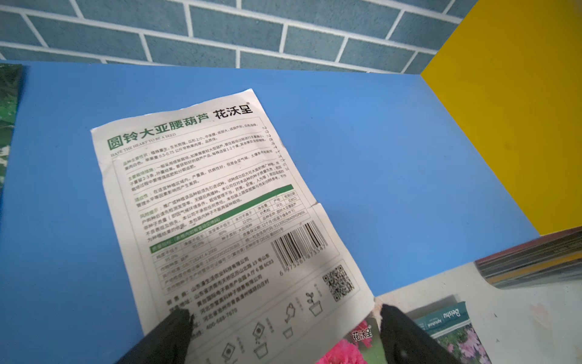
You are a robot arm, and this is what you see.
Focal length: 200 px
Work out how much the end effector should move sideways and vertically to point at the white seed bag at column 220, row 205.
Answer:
Left by 0.038 meters / up by 0.028 meters.
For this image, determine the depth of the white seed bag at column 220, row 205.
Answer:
0.122 meters.
